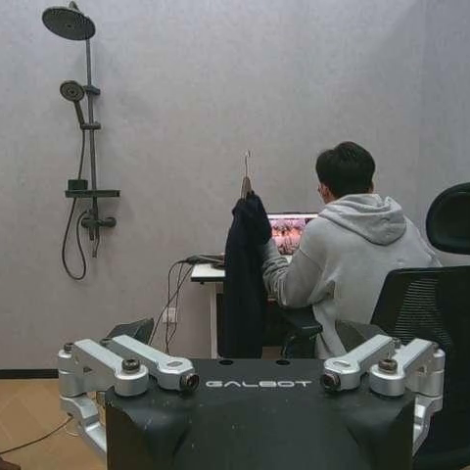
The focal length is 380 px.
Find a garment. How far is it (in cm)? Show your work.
Position in the image: (360, 239)
Edge pixels: (292, 307), (408, 219)
Size in the image = √((408 − 292)² + (307 − 219)²) = 146 px
True size ≈ 45.9 cm
Depth = focal length × true size / size in the image = 380 × 45.9 / 146 = 119.5 cm
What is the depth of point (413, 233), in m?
1.202
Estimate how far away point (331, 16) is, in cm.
206.4
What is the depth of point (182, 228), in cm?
220.9
